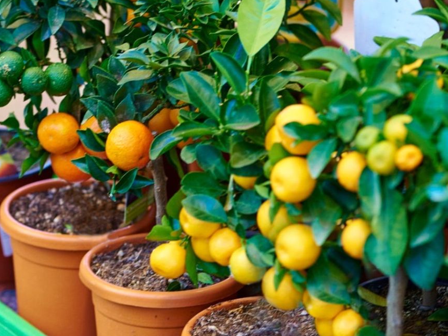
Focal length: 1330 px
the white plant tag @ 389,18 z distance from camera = 1.26 m
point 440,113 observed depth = 0.99 m
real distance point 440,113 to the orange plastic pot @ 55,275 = 0.55 m
